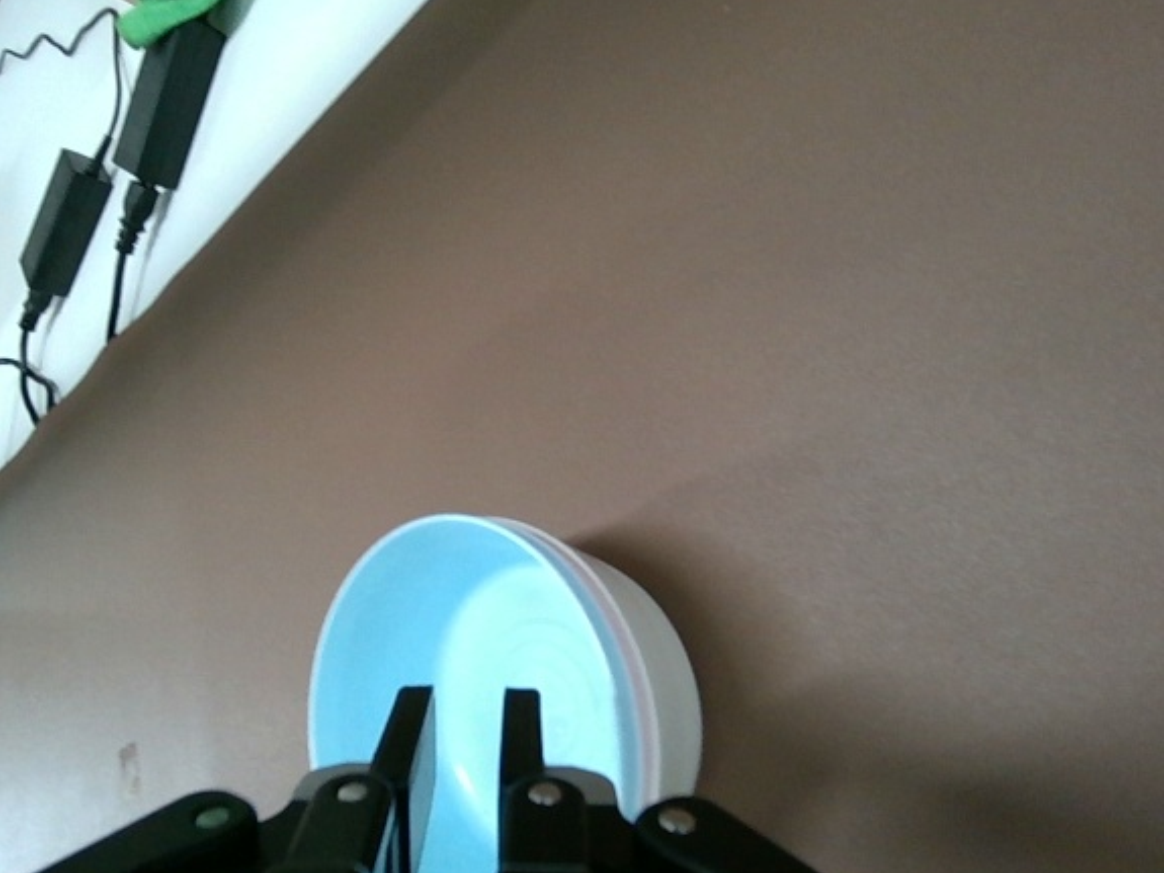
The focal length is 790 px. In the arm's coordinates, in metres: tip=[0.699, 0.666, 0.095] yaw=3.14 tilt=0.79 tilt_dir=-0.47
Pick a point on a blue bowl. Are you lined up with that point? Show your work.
Blue bowl: at (478, 693)
Spot straight below the gripper: (689, 698)
Offset right in the picture ~ -0.070 m
Offset up in the picture ~ -0.001 m
Picture right, in the arm's axes = (cos(yaw), sin(yaw)) = (cos(3.14), sin(3.14)) = (-1.000, 0.002)
Picture up, in the arm's axes = (-sin(yaw), cos(yaw)) = (-0.002, -1.000)
Move = offset right * picture right + offset up * picture up = -0.070 * (-1.000, 0.002) + (-0.001) * (-0.002, -1.000) = (0.070, 0.001) m
Goal = tip + move = (0.699, 0.666) + (0.070, 0.001) = (0.769, 0.667) m
Distance to move = sqrt(0.070**2 + 0.001**2) = 0.070 m
Lined up (within 0.02 m)? 0.070 >= 0.02, so no
